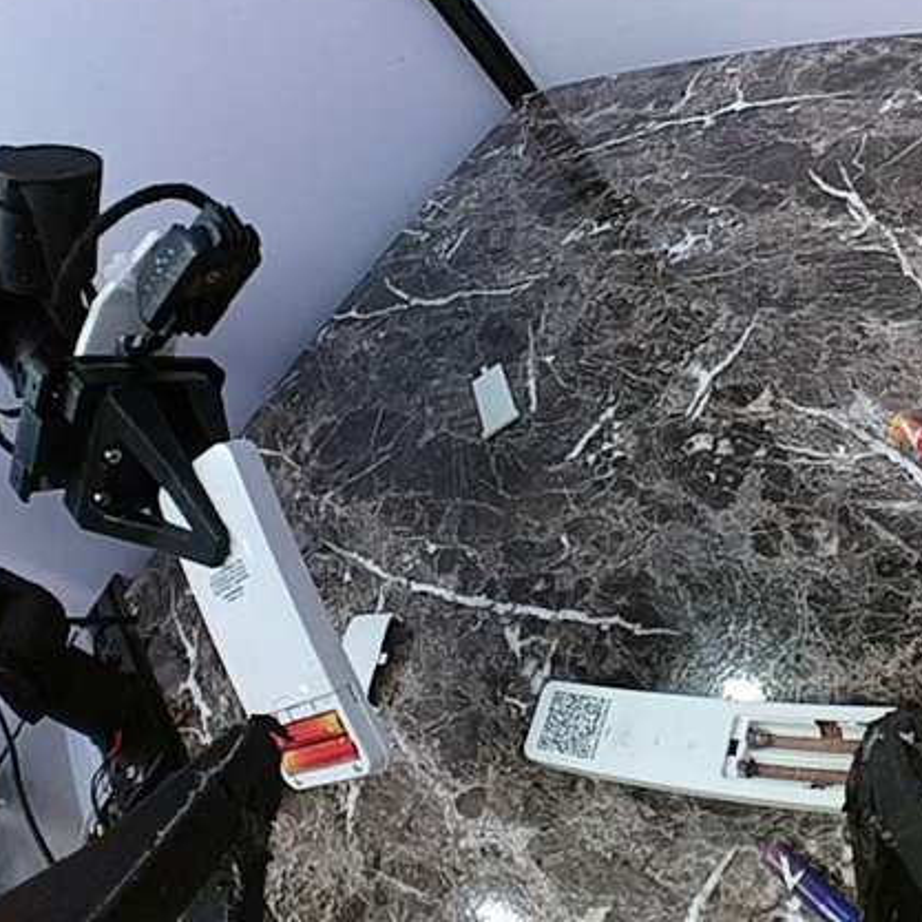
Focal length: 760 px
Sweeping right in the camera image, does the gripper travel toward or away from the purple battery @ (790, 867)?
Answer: toward
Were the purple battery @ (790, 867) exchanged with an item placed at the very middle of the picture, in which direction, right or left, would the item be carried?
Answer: right
